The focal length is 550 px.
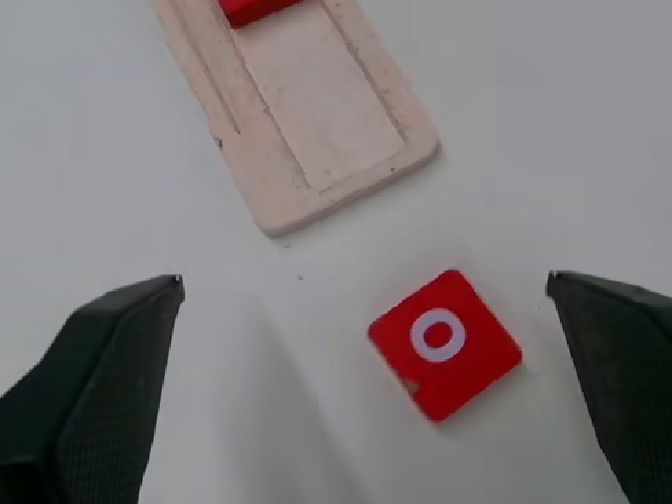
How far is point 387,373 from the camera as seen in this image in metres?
0.156

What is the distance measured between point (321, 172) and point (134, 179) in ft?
0.198

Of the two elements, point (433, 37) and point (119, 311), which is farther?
point (433, 37)

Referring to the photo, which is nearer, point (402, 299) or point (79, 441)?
point (79, 441)

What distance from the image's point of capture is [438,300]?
0.151 meters

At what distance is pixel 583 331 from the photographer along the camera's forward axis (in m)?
0.094

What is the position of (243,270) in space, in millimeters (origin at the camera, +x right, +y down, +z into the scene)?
(-28, 6, 164)

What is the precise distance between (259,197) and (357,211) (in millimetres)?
31

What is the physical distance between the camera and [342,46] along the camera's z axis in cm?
17.9

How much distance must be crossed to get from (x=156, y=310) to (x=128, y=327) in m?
0.012

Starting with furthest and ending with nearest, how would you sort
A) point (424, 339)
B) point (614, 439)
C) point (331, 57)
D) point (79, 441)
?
point (331, 57), point (424, 339), point (614, 439), point (79, 441)

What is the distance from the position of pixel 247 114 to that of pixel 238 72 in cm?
1.6

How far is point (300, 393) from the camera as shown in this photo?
0.509 ft

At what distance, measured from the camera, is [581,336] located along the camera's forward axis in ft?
0.312

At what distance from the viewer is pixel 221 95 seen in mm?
178

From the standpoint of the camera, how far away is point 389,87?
0.176 metres

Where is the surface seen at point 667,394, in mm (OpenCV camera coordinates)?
(43, 19, 72)

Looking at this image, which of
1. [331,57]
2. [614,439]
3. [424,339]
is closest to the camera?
[614,439]

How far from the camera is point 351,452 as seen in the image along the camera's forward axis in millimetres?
152

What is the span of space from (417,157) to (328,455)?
92 millimetres

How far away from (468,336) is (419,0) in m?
0.116

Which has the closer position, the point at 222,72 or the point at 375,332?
the point at 375,332

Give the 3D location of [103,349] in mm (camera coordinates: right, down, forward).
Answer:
(-30, 12, 67)
